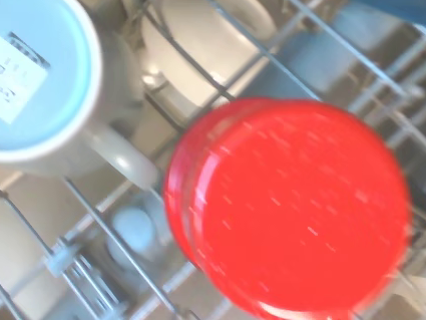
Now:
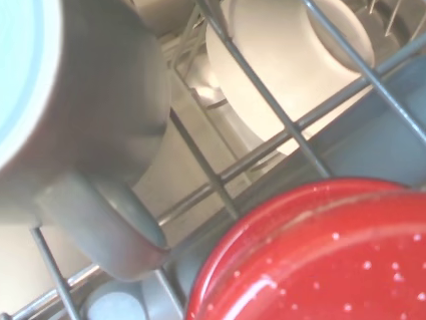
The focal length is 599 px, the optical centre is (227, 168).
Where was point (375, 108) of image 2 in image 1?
[271, 71]
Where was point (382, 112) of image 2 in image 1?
[276, 73]
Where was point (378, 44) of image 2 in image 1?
[280, 23]
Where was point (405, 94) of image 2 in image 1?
[287, 60]
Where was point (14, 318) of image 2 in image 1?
[67, 238]
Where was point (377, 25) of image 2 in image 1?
[274, 4]
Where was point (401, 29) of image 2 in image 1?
[292, 7]
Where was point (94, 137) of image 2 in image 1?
[114, 107]
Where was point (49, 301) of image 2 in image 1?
[87, 224]
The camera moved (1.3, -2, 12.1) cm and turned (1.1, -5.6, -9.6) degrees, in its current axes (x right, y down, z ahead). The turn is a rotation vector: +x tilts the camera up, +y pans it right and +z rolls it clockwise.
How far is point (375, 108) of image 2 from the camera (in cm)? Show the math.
Same point in image 1: (271, 71)
Lens distortion: small
Without the rotation = (271, 71) rotated by (-1.1, 5.6, 9.6) degrees = (345, 95)
Parallax in x = 345 − 375 = -30 px
Pixels from centre = 345 − 227 = 118 px
Depth = (focal length × move right − pixels from centre × move ahead) ÷ parallax = (599 × 1.3 − 118 × 12.1) ÷ (-30) = (778.7 − 1427.8) ÷ (-30) = -649.1 ÷ (-30) = 21.6 cm
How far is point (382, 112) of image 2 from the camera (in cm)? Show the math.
Same point in image 1: (276, 73)
Lens distortion: small
Without the rotation = (276, 73) rotated by (-1.1, 5.6, 9.6) degrees = (350, 98)
Parallax in x = 350 − 382 = -32 px
Pixels from centre = 350 − 227 = 123 px
Depth = (focal length × move right − pixels from centre × move ahead) ÷ parallax = (599 × 1.3 − 123 × 12.1) ÷ (-32) = (778.7 − 1488.3) ÷ (-32) = -709.6 ÷ (-32) = 22.2 cm
